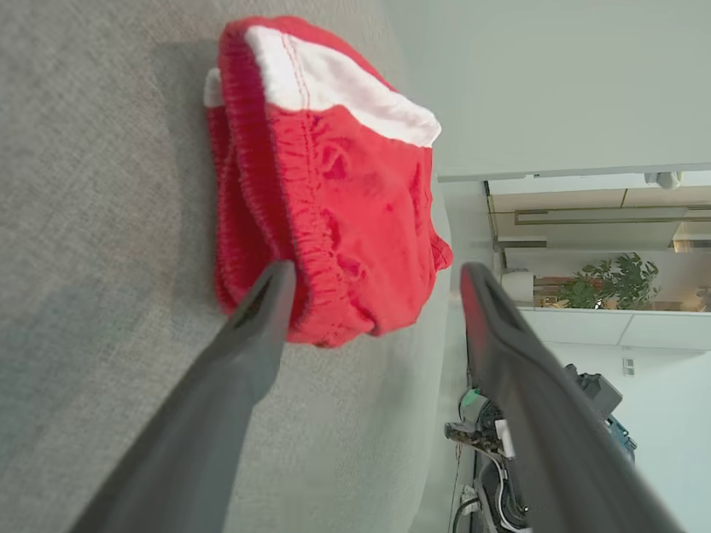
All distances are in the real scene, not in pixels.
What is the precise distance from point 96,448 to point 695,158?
1052mm

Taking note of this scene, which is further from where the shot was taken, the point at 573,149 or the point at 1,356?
the point at 573,149

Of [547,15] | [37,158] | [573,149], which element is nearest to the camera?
[37,158]

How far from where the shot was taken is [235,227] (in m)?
0.152

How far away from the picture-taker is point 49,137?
10.7 cm

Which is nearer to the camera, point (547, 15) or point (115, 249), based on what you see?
point (115, 249)

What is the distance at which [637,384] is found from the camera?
3329mm

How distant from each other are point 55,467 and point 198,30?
0.493ft

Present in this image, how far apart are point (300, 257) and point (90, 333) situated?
68 millimetres

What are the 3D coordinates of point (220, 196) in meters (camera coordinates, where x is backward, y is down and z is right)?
(-0.151, -0.025, -0.049)

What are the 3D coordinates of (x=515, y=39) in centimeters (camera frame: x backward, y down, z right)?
(-66.8, -37.6, 26.4)

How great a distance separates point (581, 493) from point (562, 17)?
30.10 inches

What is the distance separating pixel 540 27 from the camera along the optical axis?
644 millimetres

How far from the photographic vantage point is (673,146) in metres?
0.789

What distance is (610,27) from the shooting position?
2.041ft

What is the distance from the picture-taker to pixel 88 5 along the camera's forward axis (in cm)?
10.9

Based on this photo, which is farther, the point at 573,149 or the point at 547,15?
the point at 573,149

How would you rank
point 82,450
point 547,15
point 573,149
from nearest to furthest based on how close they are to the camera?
point 82,450
point 547,15
point 573,149

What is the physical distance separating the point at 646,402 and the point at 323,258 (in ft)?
13.175

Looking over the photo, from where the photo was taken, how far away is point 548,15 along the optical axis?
62.6 centimetres

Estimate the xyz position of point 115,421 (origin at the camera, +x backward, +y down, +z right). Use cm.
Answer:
(-14.1, 5.2, -8.1)

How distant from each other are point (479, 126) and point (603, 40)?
257 millimetres

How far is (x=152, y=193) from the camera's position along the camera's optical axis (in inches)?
5.37
